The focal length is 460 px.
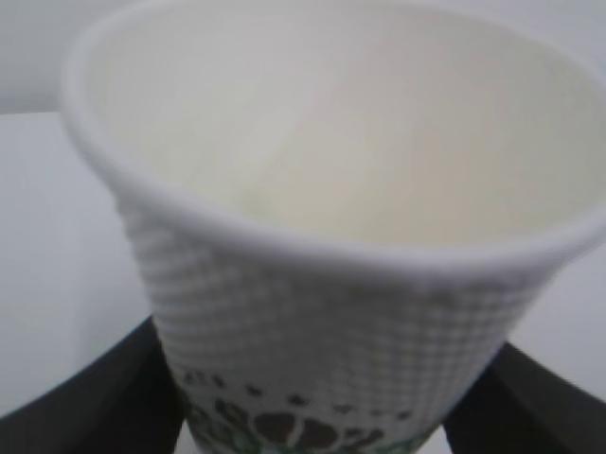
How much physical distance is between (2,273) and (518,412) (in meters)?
0.218

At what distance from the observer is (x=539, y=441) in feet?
0.218

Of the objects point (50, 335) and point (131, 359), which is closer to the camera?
point (131, 359)

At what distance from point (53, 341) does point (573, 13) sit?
477 mm

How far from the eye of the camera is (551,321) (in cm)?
23.4

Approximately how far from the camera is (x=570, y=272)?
26.6 centimetres

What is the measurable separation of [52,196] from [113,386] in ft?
0.701

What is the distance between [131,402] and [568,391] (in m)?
0.069

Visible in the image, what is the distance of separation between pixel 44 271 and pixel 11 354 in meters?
0.044

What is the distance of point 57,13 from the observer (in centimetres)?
30.6

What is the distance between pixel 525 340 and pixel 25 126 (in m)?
0.314

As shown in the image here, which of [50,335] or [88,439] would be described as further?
[50,335]

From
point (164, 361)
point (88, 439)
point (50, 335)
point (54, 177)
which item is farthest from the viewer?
point (54, 177)

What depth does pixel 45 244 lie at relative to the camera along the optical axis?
0.229 metres

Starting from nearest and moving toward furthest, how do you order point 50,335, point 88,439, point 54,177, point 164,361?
point 88,439 < point 164,361 < point 50,335 < point 54,177

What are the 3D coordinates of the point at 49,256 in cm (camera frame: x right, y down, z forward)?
(-12.3, 2.0, 22.4)

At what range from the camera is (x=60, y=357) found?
0.188 metres

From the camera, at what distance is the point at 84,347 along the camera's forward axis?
0.632ft

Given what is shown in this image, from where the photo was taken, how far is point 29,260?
21.9cm

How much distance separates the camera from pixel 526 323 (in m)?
0.228

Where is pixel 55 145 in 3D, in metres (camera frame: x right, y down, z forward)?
(-0.156, -0.043, 0.291)

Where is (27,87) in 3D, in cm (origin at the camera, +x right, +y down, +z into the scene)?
(-19.1, -8.7, 32.1)

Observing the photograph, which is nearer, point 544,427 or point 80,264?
point 544,427
